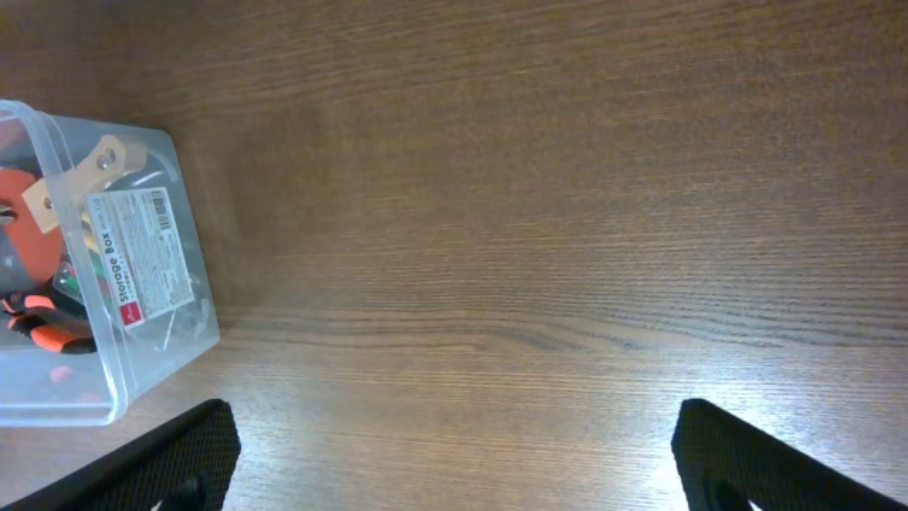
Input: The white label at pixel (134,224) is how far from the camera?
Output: 279 mm
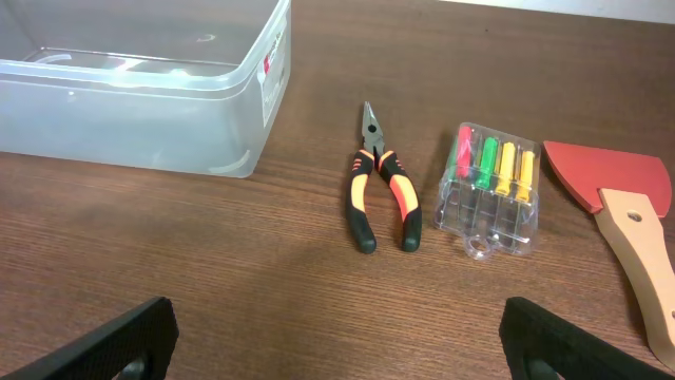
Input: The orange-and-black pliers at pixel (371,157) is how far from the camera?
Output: 283 mm
